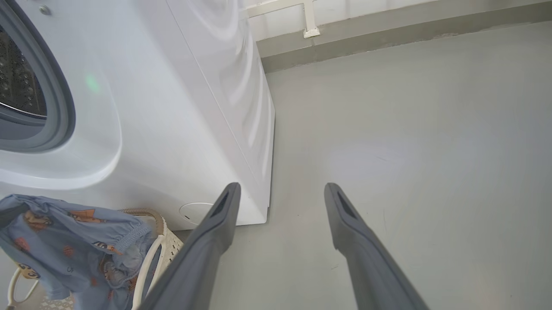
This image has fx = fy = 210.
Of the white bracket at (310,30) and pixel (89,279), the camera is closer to pixel (89,279).
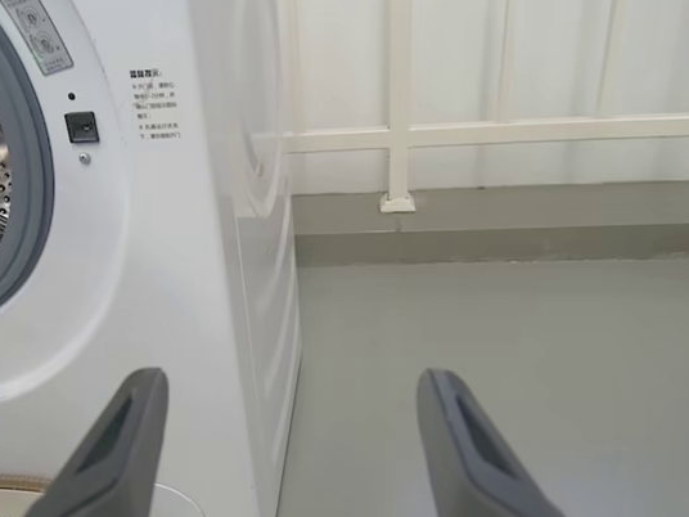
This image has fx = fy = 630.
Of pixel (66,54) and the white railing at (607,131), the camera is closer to pixel (66,54).
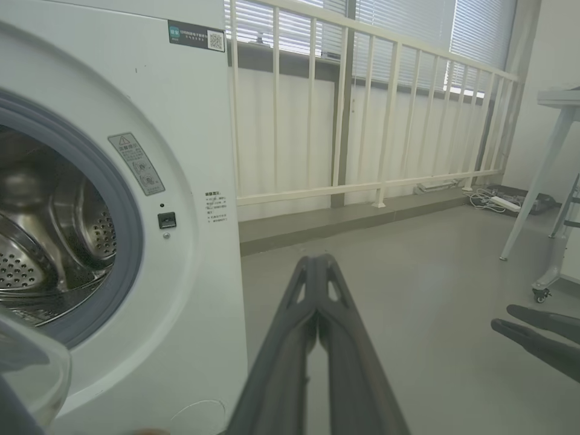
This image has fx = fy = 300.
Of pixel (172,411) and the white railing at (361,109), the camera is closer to pixel (172,411).
